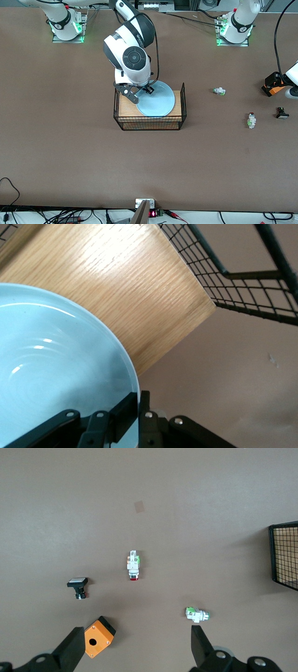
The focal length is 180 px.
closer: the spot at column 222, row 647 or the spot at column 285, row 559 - the spot at column 285, row 559
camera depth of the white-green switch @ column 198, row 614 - 502 millimeters
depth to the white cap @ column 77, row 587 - 516 millimeters
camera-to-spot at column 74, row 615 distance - 565 millimeters
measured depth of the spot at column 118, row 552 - 525 millimeters
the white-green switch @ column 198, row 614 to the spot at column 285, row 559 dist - 271 millimeters
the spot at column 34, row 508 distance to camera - 521 millimeters
